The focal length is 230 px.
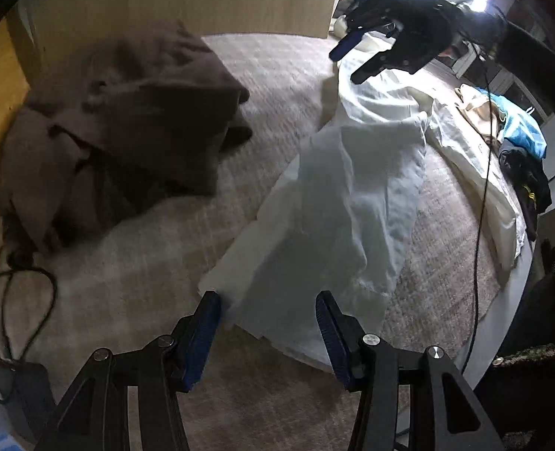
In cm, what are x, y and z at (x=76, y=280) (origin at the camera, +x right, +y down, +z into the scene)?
(-17.0, 4.6, 13.3)

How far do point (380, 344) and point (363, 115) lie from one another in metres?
0.233

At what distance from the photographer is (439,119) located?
0.893 ft

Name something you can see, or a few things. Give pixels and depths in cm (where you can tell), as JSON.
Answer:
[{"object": "black cable", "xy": [483, 208]}, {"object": "white shirt", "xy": [349, 207], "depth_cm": 16.3}, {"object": "beige checked bedspread", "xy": [152, 250]}]

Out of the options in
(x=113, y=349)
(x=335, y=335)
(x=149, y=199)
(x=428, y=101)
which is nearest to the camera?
(x=335, y=335)

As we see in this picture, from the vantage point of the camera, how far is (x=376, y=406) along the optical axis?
4.4 cm

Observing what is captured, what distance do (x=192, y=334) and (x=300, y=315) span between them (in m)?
0.084

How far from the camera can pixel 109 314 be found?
133 millimetres

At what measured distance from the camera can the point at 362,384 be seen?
0.198ft

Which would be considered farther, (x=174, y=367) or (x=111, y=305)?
(x=111, y=305)

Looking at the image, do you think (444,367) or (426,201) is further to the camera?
(426,201)

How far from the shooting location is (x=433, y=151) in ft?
0.860

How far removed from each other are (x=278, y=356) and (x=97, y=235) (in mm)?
178

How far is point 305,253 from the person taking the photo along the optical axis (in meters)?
0.153

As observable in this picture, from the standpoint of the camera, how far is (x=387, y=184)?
0.613ft

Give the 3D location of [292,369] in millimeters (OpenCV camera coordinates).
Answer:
(12, 105, 143)

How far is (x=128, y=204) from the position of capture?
0.161 m

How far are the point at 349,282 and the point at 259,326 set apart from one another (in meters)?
0.069
